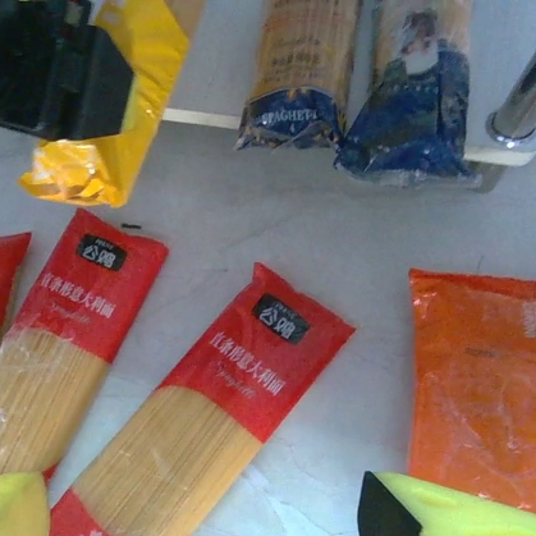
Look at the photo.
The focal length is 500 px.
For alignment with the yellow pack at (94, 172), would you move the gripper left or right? left
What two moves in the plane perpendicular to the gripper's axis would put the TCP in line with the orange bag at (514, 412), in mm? 181 right and 109 down
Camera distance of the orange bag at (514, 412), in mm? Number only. 288
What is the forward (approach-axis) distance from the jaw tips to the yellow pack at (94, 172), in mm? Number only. 233
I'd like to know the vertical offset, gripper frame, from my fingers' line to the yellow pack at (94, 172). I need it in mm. 14 up
